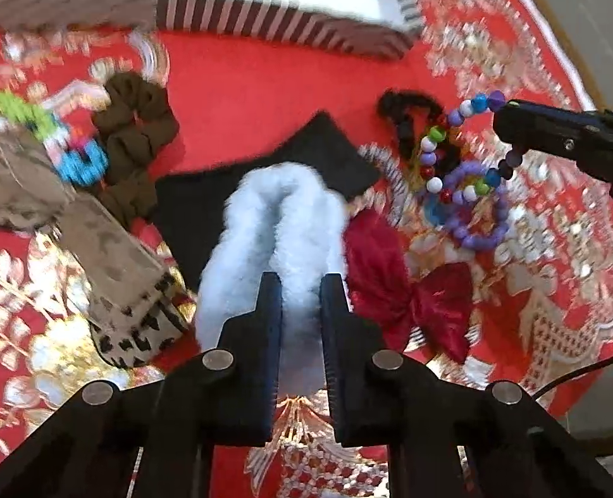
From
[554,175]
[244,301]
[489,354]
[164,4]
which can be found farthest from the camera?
[554,175]

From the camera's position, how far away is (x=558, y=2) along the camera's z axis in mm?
571

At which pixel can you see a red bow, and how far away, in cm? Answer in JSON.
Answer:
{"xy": [405, 281], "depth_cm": 20.7}

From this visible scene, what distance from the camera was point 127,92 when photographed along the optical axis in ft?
0.503

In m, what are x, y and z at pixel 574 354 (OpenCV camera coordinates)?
(0.232, 0.101, 0.274)

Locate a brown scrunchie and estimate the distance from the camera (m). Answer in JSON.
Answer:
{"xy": [136, 135], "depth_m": 0.161}

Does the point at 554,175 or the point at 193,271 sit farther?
the point at 554,175

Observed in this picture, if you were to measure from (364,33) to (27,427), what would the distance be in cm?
30.7

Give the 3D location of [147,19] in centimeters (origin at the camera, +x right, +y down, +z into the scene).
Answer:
(-9.7, -13.6, 19.2)

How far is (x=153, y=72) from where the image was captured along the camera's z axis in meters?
0.199

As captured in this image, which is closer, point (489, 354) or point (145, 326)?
point (145, 326)

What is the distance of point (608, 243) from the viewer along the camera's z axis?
0.330 m

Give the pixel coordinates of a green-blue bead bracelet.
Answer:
[50,135]

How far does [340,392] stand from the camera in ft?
0.256

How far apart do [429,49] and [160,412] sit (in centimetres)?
32.7

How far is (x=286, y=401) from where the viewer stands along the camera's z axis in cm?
19.0

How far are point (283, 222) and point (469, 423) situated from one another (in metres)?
0.085

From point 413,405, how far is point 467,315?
6.61 inches

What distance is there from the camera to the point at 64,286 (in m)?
0.162

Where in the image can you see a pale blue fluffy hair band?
[266, 211]

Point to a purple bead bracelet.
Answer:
(477,224)

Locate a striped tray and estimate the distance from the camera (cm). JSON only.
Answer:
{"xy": [278, 24], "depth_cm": 21.5}

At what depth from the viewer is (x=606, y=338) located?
0.975ft
